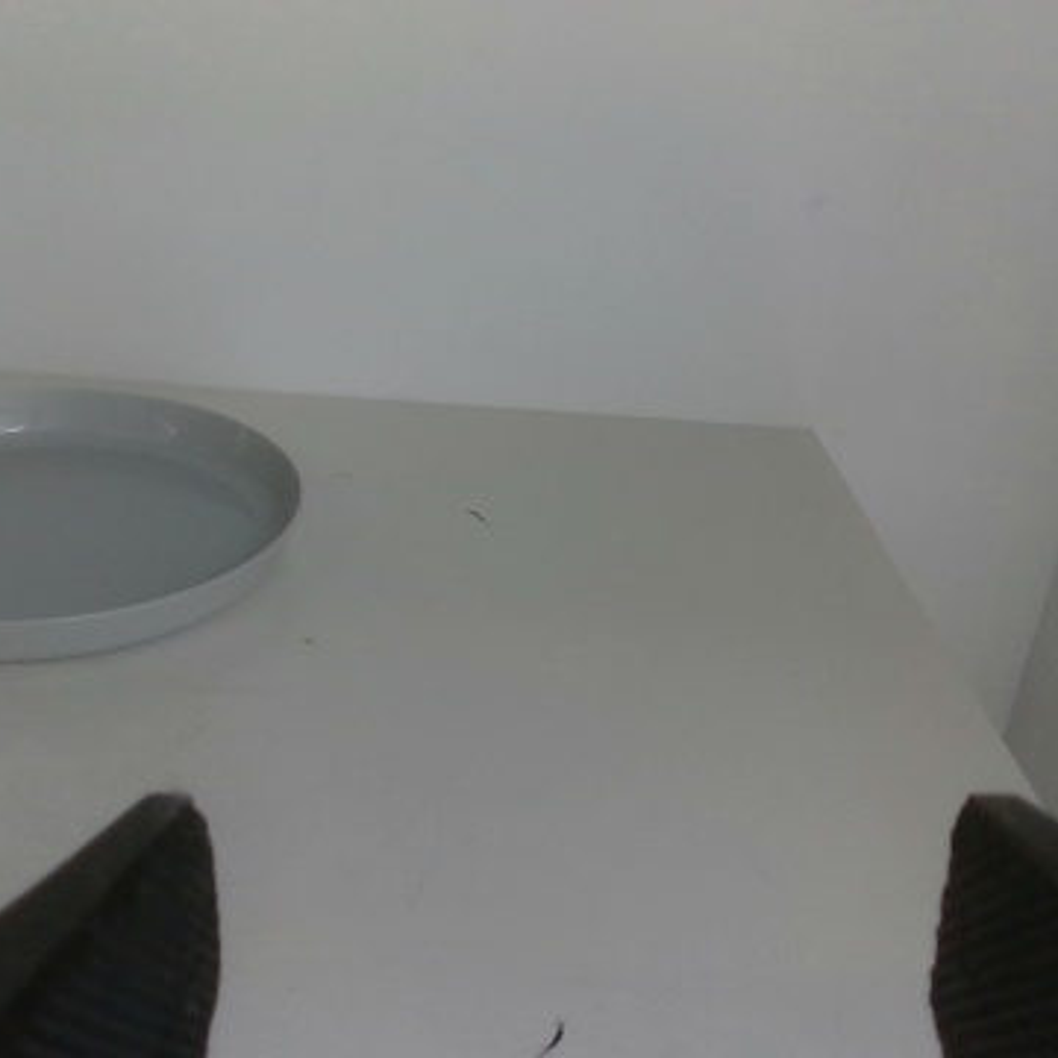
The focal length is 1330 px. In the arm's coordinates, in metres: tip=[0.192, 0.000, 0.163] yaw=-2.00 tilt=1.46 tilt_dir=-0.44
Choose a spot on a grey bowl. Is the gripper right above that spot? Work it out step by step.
Grey bowl: at (24, 524)
Going straight down, the gripper lands: below the image
Error right in the image ≈ -0.178 m
Error up in the image ≈ 0.355 m
Image right, in the arm's axes = (cos(yaw), sin(yaw)) = (cos(-2.00), sin(-2.00)) = (-0.416, -0.909)
Image up, in the arm's axes = (-sin(yaw), cos(yaw)) = (0.909, -0.416)
Move = error right * image right + error up * image up = -0.178 * (-0.416, -0.909) + 0.355 * (0.909, -0.416) = (0.397, 0.014) m
Goal = tip + move = (0.192, 0.000) + (0.397, 0.014) = (0.589, 0.014) m
Distance to move = sqrt(0.397^2 + 0.014^2) = 0.397 m
Lined up (within 0.02 m)? 0.397 >= 0.02, so no
